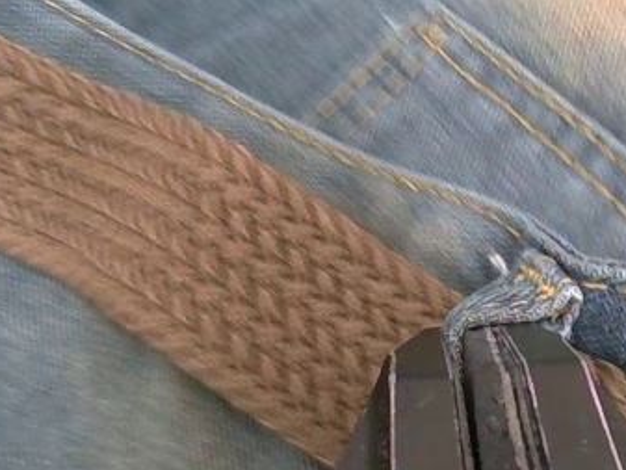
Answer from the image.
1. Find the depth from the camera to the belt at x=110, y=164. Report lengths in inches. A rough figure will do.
5in.
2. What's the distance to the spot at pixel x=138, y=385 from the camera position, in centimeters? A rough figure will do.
11cm.
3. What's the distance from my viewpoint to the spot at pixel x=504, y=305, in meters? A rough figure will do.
0.09m.
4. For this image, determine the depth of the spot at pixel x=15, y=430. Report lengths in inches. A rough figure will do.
4in.
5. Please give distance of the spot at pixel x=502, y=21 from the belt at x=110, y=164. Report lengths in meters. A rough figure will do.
0.08m.
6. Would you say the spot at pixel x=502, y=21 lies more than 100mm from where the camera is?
Yep.
